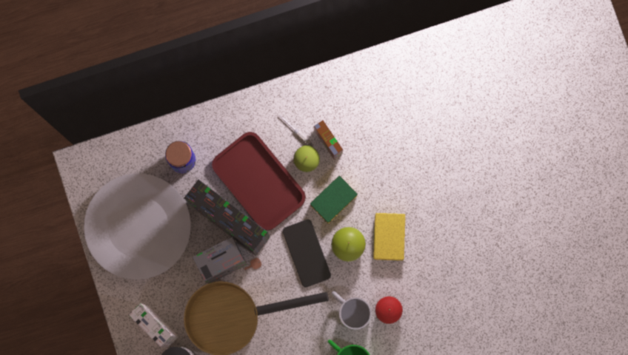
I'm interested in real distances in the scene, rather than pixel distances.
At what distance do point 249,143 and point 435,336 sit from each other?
633 mm

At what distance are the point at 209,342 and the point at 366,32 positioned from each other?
38.82 inches

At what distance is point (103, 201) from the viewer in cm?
386.3

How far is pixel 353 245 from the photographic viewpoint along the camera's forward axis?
12.443ft

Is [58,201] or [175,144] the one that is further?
[58,201]

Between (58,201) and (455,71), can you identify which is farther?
(58,201)

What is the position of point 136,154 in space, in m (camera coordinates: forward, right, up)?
(3.889, -0.422, 0.054)

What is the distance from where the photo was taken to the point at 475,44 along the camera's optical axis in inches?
154.31

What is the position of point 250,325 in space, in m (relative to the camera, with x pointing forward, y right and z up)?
(3.841, -0.149, -0.349)

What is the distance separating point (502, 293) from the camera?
3.854m

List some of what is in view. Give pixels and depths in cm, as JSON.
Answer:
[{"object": "phone", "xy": [306, 253], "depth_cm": 385.6}, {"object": "box", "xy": [226, 217], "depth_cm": 369.7}]

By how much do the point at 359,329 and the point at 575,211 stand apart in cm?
58.5

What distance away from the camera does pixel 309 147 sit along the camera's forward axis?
3.845 m

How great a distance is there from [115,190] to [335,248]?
0.540m

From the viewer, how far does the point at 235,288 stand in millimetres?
3851

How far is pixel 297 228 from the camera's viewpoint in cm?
386.2

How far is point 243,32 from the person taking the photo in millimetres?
3800
